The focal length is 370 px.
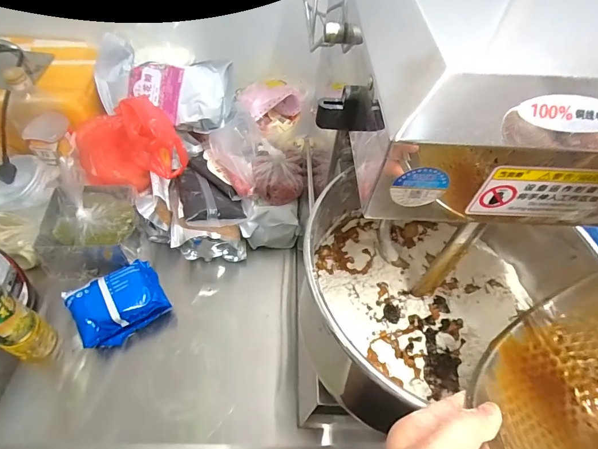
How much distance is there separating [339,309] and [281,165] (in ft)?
1.163

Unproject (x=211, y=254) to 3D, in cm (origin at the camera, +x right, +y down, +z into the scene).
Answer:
(-16.0, 5.5, 67.0)

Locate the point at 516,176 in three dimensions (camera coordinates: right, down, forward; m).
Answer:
(0.145, -0.032, 0.256)

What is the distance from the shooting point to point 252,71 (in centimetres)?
83.4

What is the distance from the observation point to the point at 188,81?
26.93 inches

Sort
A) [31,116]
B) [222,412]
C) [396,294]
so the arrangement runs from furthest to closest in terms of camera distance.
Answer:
1. [31,116]
2. [222,412]
3. [396,294]

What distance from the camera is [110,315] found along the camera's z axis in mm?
546

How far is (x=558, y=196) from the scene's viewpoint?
0.275 meters

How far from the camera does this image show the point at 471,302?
1.488 ft

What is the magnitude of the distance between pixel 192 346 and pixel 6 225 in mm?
364

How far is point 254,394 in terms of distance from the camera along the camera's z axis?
1.851ft

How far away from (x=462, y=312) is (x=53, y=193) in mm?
653

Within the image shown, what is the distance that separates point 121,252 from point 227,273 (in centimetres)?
20.2

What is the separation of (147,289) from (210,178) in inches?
9.10

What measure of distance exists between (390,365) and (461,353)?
0.079 m

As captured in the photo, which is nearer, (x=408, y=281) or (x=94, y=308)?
(x=408, y=281)

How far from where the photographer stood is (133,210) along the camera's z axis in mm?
600

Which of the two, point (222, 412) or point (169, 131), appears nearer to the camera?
point (222, 412)

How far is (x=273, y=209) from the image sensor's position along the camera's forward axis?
676mm

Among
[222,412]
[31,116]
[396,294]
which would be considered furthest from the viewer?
[31,116]

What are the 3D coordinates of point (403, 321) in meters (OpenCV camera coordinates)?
(0.119, 0.111, 0.430)

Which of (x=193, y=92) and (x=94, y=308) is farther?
(x=193, y=92)

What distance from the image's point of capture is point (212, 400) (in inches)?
21.71
